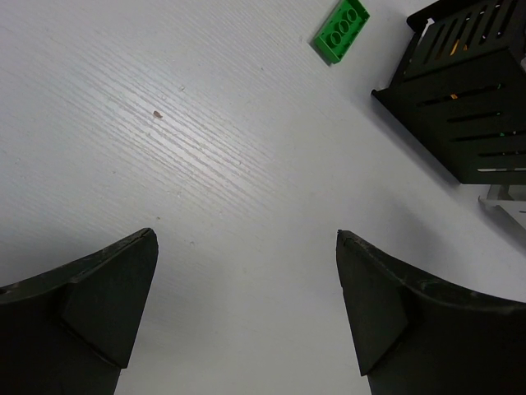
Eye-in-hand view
For the green lego at pixel x=342, y=31 to be kept by the crop, which half of the frame should be trimmed off, right or left? left
Of the two sideways gaps around the black container at pixel x=468, y=107, is the gap to the left border the smaller one? no
